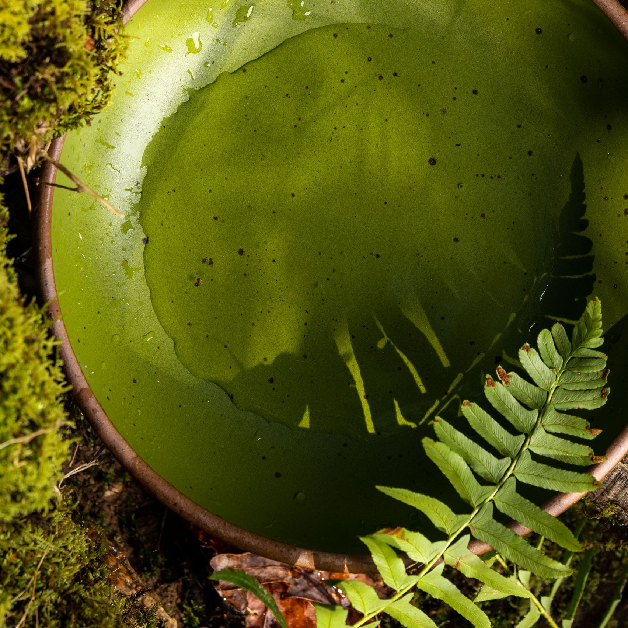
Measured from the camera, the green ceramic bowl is 0.363 metres away.
